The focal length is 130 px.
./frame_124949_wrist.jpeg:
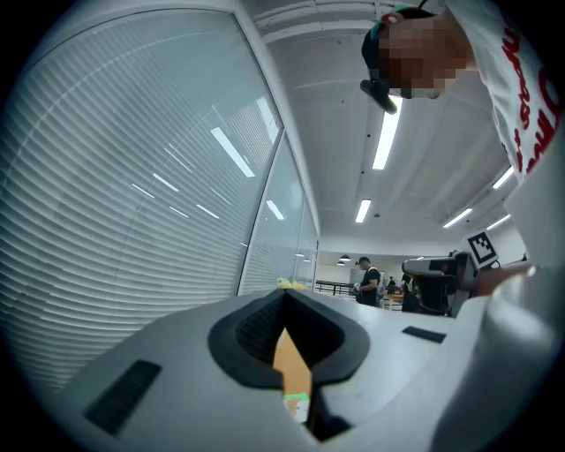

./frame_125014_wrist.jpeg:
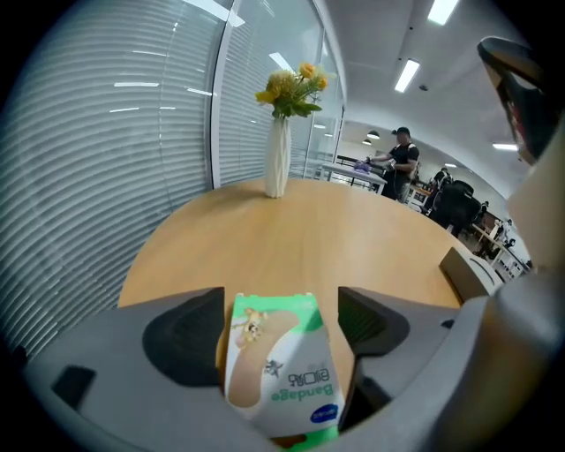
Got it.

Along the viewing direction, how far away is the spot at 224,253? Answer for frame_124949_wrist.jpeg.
It's 545 millimeters away.
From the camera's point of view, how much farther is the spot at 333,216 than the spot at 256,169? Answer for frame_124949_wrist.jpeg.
By about 3595 millimeters.
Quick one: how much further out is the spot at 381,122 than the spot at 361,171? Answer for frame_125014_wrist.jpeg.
It's 725 millimeters farther away.
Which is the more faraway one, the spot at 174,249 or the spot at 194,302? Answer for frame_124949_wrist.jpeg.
That would be the spot at 194,302.
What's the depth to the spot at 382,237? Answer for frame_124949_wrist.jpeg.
About 3805 millimeters from the camera.
